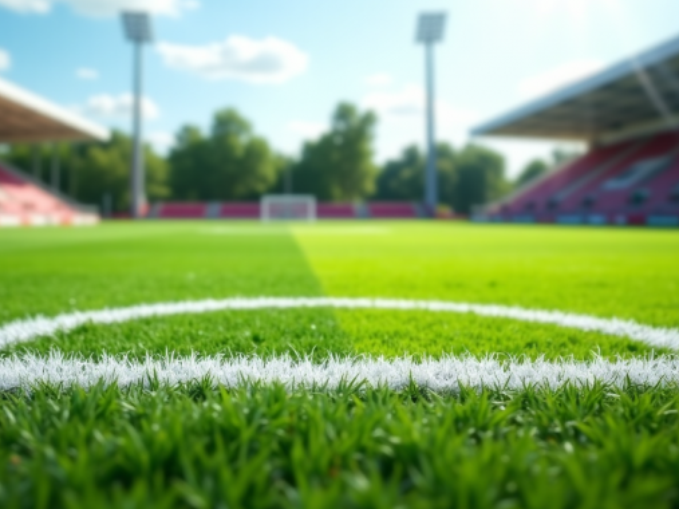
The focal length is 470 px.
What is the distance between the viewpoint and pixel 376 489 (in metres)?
0.85

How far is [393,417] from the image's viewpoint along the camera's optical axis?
127 centimetres

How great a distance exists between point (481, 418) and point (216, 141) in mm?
54476

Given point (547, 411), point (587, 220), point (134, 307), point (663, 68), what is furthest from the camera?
point (587, 220)

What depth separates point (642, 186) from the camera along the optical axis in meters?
27.4

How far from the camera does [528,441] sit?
109 cm

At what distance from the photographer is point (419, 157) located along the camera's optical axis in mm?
59150

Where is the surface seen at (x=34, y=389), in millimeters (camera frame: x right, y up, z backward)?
(-941, -412, -1412)

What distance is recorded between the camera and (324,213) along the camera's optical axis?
47.6 metres

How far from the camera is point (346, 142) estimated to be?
52.9 m

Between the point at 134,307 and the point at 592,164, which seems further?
the point at 592,164

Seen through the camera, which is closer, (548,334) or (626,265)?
(548,334)

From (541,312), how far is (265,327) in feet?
5.78

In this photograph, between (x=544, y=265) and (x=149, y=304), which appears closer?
(x=149, y=304)

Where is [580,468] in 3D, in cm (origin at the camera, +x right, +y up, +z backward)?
(46, -40, -100)

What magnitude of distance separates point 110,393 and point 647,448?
1.26 metres

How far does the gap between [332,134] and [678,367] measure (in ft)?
174

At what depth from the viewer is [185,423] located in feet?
3.64

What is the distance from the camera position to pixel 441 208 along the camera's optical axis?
5763cm

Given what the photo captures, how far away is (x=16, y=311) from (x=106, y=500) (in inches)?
104

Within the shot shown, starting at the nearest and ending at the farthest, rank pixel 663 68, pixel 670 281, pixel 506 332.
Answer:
1. pixel 506 332
2. pixel 670 281
3. pixel 663 68

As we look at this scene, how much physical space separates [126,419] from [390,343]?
4.25ft

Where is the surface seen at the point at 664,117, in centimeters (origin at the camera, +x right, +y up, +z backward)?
(1952, 844, -3018)
